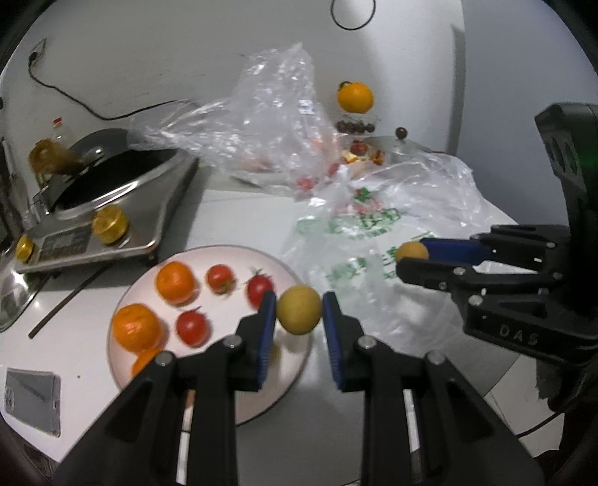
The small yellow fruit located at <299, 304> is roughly 2.5 cm across.
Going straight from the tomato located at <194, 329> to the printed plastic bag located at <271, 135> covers 29.9 cm.
